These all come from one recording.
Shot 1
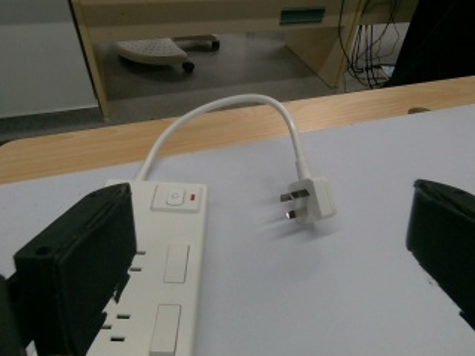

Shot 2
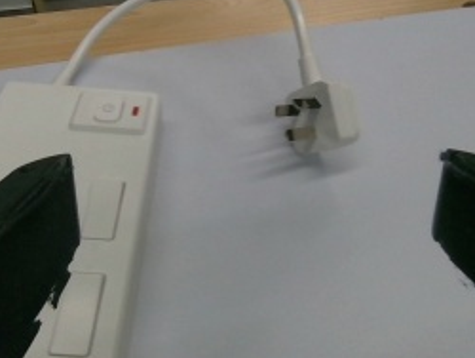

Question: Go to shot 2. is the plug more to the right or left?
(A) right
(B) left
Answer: A

